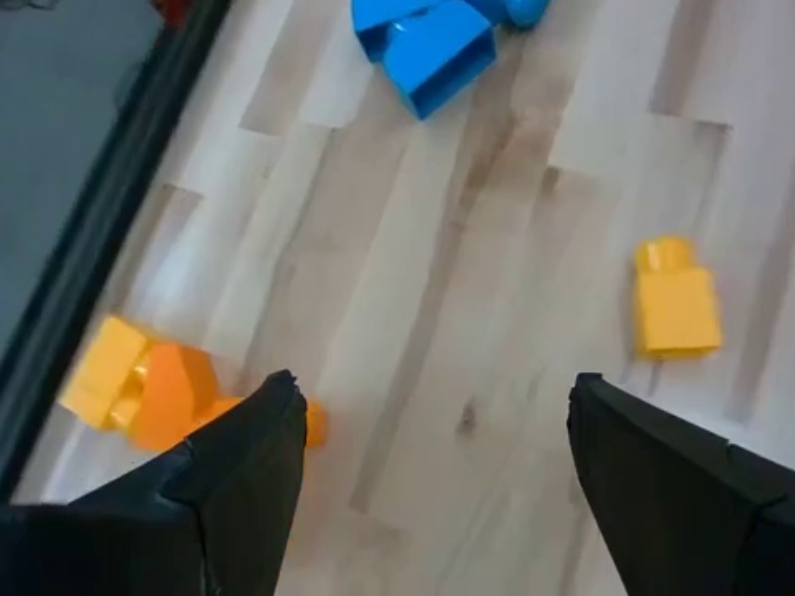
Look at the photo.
With 12 o'clock as straight ahead, which is closer to the direction of the small yellow block at [678, 325] for a viewer in front of the camera looking back at it: 9 o'clock or 3 o'clock?

9 o'clock

If a gradient fades the image to black at its bottom edge, which of the blue block at [439, 55] or the small yellow block at [678, 325] would be dimmed more?

the small yellow block

If the camera were pointing due south, would the small yellow block at [678, 325] be east or west of the blue block at [439, 55]?

west

If this photo were turned upside down, which would then appear lower in it: the blue block at [439, 55] or the small yellow block at [678, 325]?

the blue block

